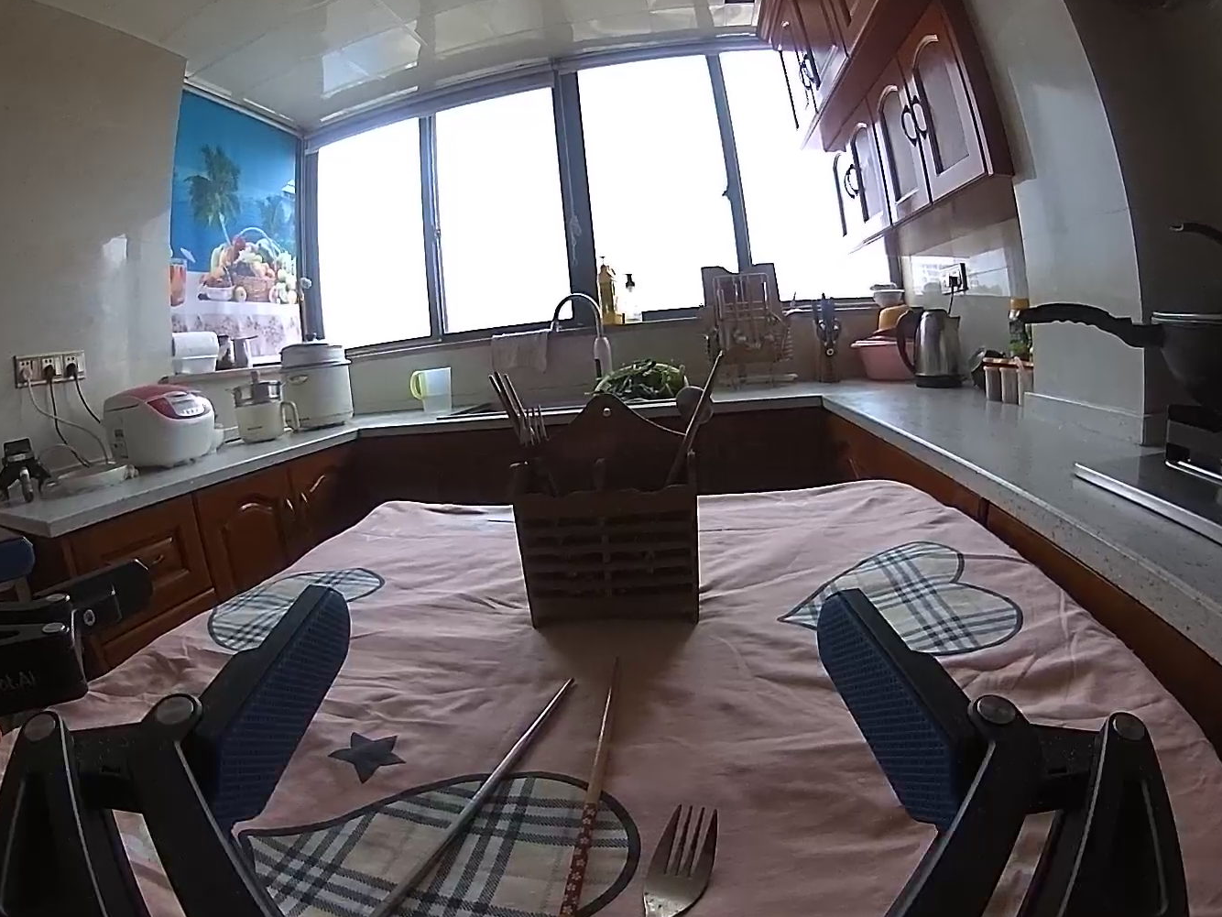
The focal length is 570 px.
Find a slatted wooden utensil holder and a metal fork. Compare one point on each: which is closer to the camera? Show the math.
Slatted wooden utensil holder: pixel (610, 562), depth: about 44.3 cm
Metal fork: pixel (674, 878), depth: about 18.4 cm
Comparison: 18.4 < 44.3
Answer: metal fork
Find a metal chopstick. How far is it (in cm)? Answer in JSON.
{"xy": [477, 798], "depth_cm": 24.4}
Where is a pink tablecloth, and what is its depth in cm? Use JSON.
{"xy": [751, 714], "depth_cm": 29.9}
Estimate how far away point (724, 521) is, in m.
0.665
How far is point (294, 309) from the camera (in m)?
2.421
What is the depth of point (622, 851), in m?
0.205
